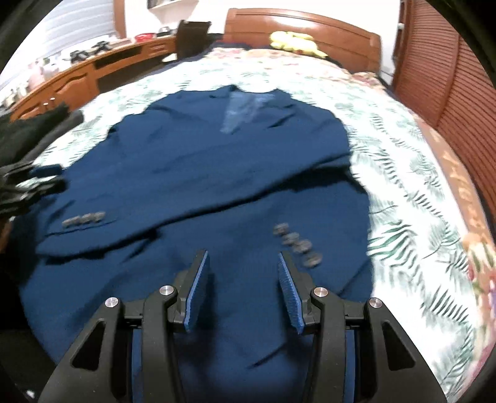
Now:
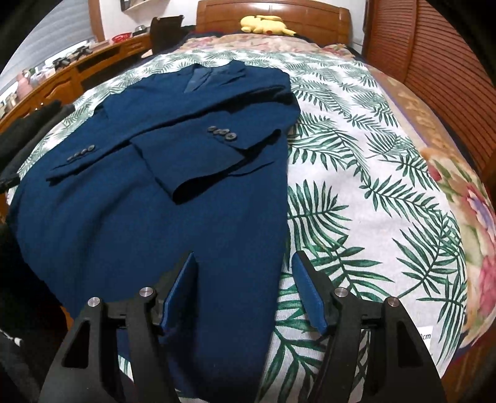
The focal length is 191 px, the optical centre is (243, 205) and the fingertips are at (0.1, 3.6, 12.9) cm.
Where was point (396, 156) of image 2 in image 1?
[446, 254]
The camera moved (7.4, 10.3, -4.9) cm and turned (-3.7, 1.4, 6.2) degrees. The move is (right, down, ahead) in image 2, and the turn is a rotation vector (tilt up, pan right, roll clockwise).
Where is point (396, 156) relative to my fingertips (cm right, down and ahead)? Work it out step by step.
Match in image 1: (446, 254)
Lens distortion: too large to triangulate
Depth by eye ~ 20.9 cm
Right of the camera ~ 22.8 cm
Down from the camera ~ -7.4 cm
Offset = (right, down, depth) - fingertips = (22.8, -7.4, 20.9) - (0.1, 3.6, 12.9) = (22.7, -11.0, 8.0) cm
Would the fingertips close on that exact spot? no
